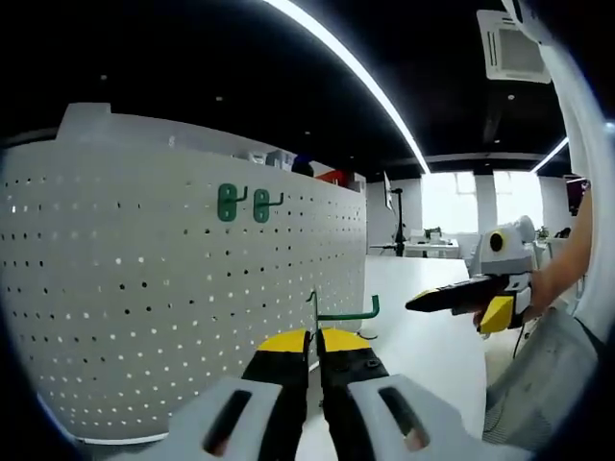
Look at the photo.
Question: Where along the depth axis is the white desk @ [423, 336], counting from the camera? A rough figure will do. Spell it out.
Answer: Forty-three centimetres

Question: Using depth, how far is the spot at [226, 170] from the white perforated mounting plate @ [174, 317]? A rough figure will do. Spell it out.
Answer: Eighteen centimetres

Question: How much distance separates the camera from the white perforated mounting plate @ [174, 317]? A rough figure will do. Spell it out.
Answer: Seventeen centimetres

